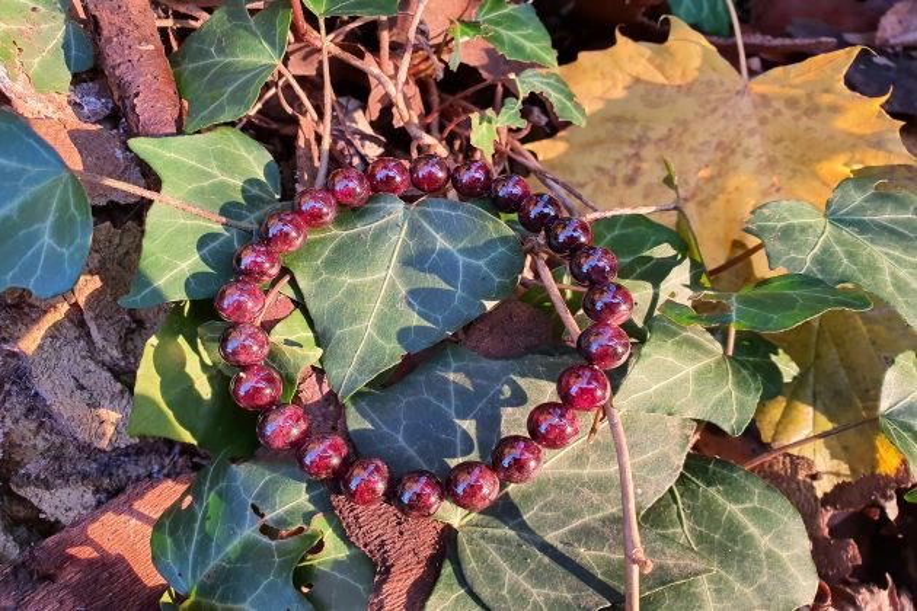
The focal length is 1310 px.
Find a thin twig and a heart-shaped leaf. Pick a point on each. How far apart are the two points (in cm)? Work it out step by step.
Thin twig: pixel (163, 200), depth ≈ 22.1 cm
Heart-shaped leaf: pixel (401, 281), depth ≈ 22.2 cm
Offset in the image plane ≈ 4.2 cm
Depth offset = 22.2 - 22.1 = 0.1 cm
Total distance = √(offset in the image plane² + depth offset²) = √(4.2² + 0.1²) = 4.2 cm
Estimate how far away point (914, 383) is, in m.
0.233
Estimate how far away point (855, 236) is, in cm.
23.5
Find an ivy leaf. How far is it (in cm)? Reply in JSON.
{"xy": [521, 517], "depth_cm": 21.7}
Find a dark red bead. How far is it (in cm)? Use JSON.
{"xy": [472, 486], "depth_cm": 21.2}
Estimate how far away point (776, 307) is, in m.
0.219
